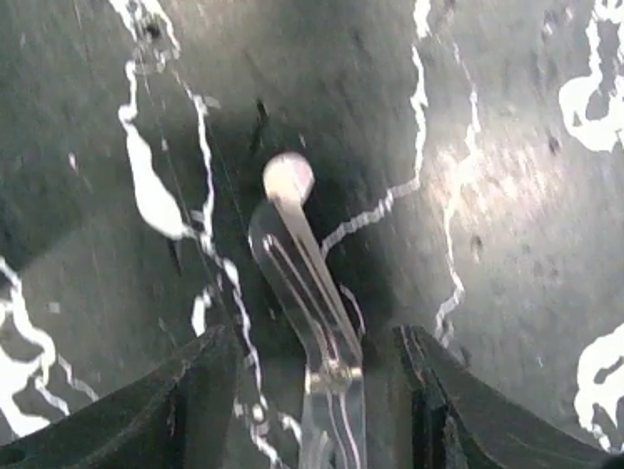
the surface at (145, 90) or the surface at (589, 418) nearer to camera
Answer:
Should be the surface at (145, 90).
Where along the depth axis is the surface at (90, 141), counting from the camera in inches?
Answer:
I'd estimate 5.8 in.
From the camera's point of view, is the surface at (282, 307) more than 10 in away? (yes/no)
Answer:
no
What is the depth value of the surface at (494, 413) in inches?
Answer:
Somewhere near 3.5 in.
